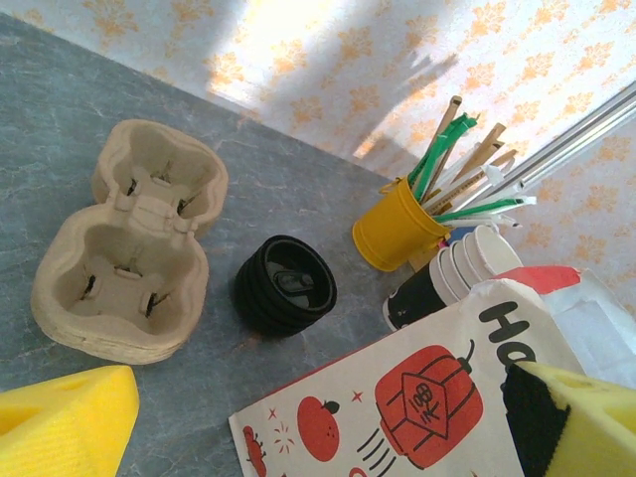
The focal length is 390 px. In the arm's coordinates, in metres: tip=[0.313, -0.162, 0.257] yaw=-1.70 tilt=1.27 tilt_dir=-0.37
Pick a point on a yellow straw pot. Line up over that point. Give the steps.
Yellow straw pot: pixel (396, 229)
Spot straight below the gripper: below the picture
Gap right in the picture ≈ 0.250 m
Gap up in the picture ≈ 0.321 m
Picture right, in the arm's axes = (cos(yaw), sin(yaw)) = (cos(-1.70), sin(-1.70)) = (-0.129, -0.992)
Picture up, in the arm's axes = (-sin(yaw), cos(yaw)) = (0.992, -0.129)
Move = gap right × picture right + gap up × picture up = 0.250 × (-0.129, -0.992) + 0.321 × (0.992, -0.129) = (0.286, -0.289) m
Goal = tip + move = (0.313, -0.162) + (0.286, -0.289) = (0.599, -0.451) m
Length of the move = √(0.286² + (-0.289)²) = 0.407 m
Already lined up (within 0.02 m)? 0.407 ≥ 0.02, so no
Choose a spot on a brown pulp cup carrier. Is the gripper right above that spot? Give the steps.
Brown pulp cup carrier: pixel (120, 283)
Spot straight below the gripper: below the picture
Gap right in the picture ≈ -0.033 m
Gap up in the picture ≈ 0.140 m
Picture right, in the arm's axes = (cos(yaw), sin(yaw)) = (cos(-1.70), sin(-1.70)) = (-0.129, -0.992)
Picture up, in the arm's axes = (-sin(yaw), cos(yaw)) = (0.992, -0.129)
Move = gap right × picture right + gap up × picture up = -0.033 × (-0.129, -0.992) + 0.140 × (0.992, -0.129) = (0.143, 0.015) m
Goal = tip + move = (0.313, -0.162) + (0.143, 0.015) = (0.456, -0.147) m
Length of the move = √(0.143² + 0.015²) = 0.144 m
Lined up (within 0.02 m)? 0.144 ≥ 0.02, so no
